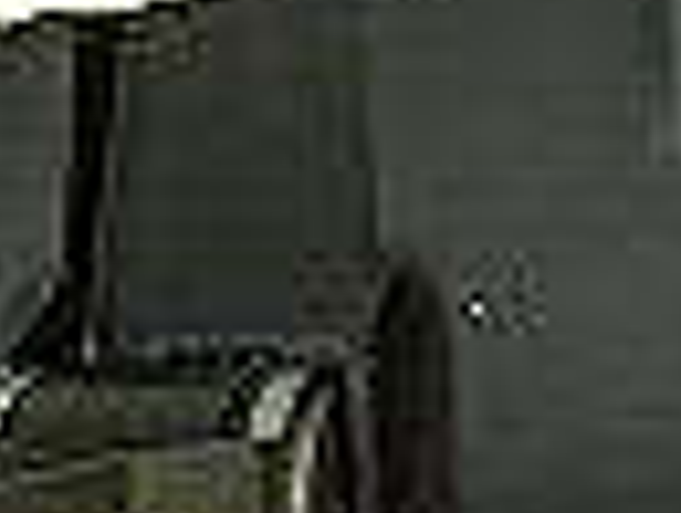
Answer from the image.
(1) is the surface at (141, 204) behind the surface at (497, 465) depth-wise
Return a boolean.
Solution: true
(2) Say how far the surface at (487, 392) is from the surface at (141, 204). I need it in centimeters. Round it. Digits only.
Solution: 25
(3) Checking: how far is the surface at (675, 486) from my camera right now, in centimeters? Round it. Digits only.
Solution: 43
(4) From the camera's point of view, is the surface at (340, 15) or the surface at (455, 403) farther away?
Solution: surface at (340, 15)
